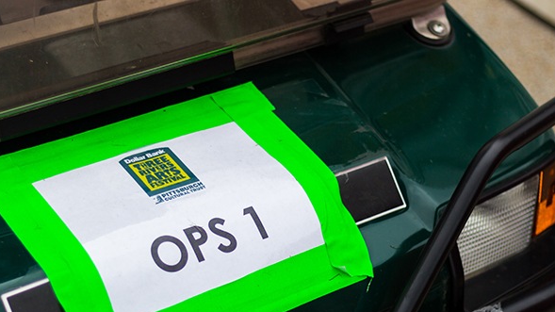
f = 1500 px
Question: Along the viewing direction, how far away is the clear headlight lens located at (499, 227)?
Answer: 1.87 m.

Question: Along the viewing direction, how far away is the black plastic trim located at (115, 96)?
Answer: 1.81 m.

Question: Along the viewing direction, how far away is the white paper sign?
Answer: 1.69 m.

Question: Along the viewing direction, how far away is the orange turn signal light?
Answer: 1.92 m.

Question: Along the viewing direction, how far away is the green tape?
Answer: 1.65 m.

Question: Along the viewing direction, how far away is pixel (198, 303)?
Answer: 1.66 m.

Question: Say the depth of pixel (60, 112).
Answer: 1.79 m.

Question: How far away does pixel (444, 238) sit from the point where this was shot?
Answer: 1.71 m.

